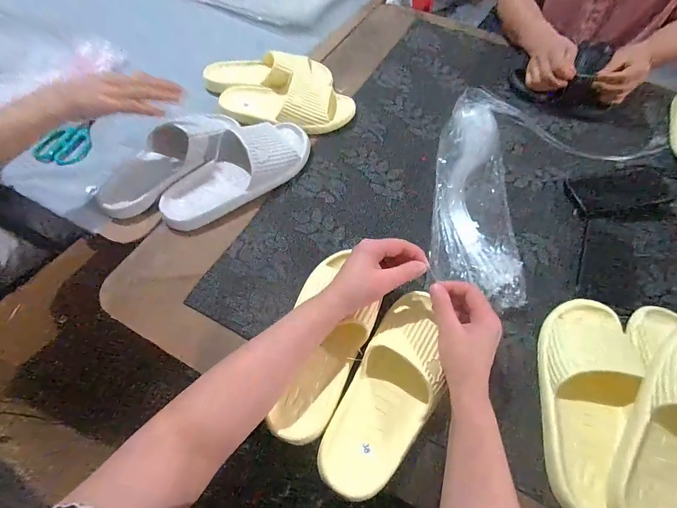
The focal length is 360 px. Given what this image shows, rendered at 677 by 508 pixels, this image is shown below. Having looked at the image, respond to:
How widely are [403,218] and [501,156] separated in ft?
0.79

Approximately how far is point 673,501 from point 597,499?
6.3 centimetres

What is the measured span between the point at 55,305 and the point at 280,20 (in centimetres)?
72.9

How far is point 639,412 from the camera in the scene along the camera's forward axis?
370 millimetres

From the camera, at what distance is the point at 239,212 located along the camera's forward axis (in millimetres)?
570

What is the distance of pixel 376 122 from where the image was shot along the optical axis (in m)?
0.70

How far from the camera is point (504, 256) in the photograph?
0.52 metres

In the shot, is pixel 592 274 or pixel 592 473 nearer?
pixel 592 473

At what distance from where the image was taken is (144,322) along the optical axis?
479 millimetres

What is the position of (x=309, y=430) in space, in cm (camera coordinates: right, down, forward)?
(-3.3, 20.0, 40.5)

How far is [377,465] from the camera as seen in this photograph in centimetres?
39.0

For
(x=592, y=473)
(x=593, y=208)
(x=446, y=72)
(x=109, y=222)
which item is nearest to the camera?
(x=592, y=473)

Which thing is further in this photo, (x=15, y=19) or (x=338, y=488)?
(x=15, y=19)

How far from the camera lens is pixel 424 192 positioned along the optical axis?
1.971 ft

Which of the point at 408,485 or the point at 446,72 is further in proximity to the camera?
the point at 446,72

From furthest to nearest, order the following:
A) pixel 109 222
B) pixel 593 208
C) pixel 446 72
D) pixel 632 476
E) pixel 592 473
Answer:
pixel 446 72
pixel 593 208
pixel 109 222
pixel 592 473
pixel 632 476

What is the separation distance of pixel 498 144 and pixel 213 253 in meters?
0.54

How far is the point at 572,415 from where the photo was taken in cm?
42.6

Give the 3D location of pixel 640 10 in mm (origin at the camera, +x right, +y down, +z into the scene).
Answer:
(675, -546, 800)

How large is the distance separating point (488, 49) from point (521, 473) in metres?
0.85

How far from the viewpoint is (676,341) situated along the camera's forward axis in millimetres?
383

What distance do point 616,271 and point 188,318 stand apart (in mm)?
650

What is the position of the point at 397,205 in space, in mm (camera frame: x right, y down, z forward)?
(98, -81, 591)
